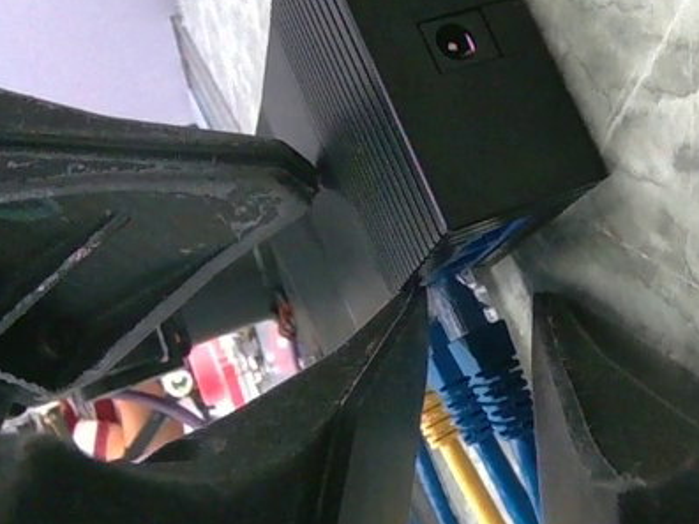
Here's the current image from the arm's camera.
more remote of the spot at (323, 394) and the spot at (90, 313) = The spot at (90, 313).
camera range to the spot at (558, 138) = 4.4 inches.
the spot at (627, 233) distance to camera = 4.4 inches.
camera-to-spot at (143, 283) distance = 7.5 inches.
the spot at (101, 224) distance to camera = 6.9 inches.
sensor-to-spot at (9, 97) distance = 6.9 inches.
